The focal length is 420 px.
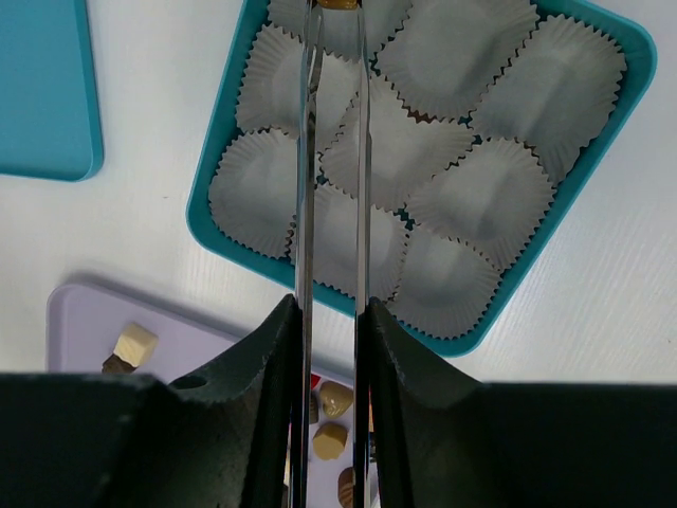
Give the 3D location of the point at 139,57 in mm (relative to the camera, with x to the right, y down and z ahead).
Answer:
(-130, -127, 265)

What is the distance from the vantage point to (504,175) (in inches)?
9.01

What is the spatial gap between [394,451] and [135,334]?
313 millimetres

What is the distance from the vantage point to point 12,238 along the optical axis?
1.084 feet

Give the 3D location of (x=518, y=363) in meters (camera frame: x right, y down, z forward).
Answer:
(0.126, 0.077, 0.290)

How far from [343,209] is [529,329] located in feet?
0.49

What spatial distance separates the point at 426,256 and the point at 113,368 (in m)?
0.27

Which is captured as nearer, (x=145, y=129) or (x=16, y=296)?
(x=145, y=129)

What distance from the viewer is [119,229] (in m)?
0.31

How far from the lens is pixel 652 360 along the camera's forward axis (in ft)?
0.89

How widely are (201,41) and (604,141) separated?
0.765ft

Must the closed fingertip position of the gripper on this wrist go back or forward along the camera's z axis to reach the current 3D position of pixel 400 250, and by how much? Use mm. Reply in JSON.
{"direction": "forward", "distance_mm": 95}

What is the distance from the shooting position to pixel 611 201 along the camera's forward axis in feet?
0.80

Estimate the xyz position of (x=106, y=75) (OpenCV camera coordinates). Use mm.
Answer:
(-156, -118, 273)

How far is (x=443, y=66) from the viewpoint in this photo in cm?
21.7

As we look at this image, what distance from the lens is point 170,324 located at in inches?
12.95

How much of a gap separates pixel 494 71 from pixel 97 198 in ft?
0.92

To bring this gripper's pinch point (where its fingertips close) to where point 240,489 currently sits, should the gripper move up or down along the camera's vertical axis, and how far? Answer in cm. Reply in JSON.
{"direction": "down", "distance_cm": 2.0}

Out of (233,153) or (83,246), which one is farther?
(83,246)

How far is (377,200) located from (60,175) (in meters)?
0.24

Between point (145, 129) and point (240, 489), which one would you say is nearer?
point (240, 489)

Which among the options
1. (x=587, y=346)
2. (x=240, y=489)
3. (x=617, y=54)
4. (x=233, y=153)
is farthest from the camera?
(x=587, y=346)

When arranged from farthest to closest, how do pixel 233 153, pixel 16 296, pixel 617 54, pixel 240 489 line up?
pixel 16 296, pixel 233 153, pixel 617 54, pixel 240 489

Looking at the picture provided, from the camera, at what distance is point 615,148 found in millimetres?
235

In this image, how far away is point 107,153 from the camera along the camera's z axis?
0.29 metres

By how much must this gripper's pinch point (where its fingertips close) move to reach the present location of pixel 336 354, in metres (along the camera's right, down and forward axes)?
(0.000, 0.058, 0.164)

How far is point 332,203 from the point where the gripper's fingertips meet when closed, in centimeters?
11.9
